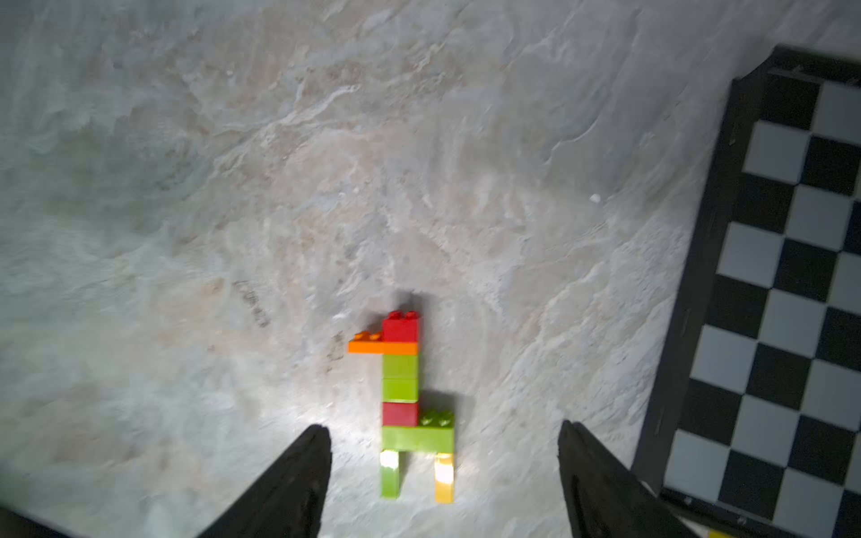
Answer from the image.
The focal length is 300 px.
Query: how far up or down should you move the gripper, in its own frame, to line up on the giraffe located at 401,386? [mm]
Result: It's 120 mm down.
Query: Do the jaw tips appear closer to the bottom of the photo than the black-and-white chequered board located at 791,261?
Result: Yes.
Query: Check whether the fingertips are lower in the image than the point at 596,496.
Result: No.
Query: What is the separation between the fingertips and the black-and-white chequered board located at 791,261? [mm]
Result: 319 mm in a straight line.
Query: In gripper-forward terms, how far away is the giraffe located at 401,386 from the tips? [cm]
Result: About 13.2 cm.
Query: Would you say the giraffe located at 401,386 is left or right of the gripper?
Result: Left, that's it.
